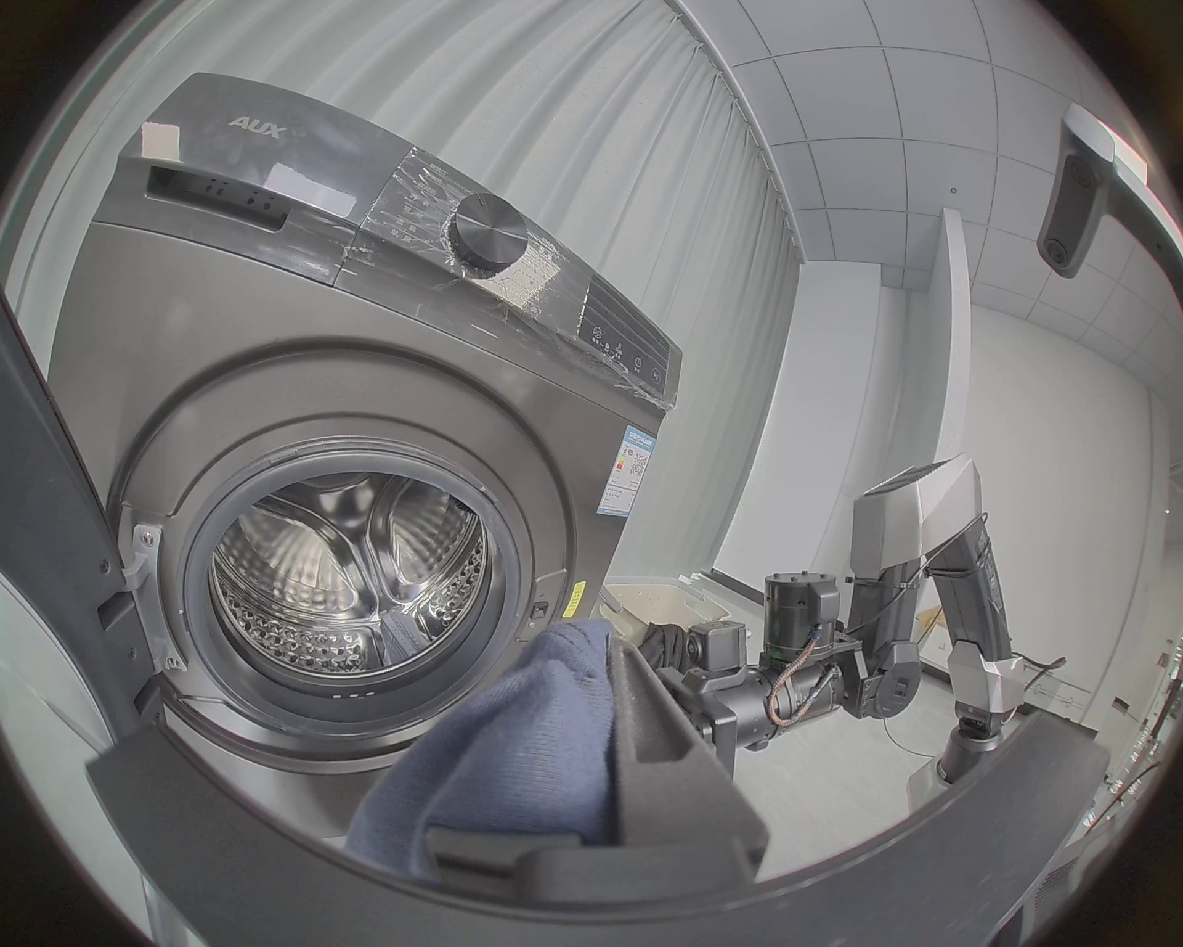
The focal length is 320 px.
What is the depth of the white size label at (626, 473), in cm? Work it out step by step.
Actual span ~ 10.9 cm
Edge pixels: (611, 515), (642, 432)
Span in the image = sqrt((642 - 611)**2 + (515 - 432)**2) = 89 px
Depth = focal length * actual span / span in the image = 320 * 10.9 / 89 = 39.2 cm
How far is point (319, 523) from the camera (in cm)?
40.0
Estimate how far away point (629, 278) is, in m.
0.978
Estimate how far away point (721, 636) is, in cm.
19.6
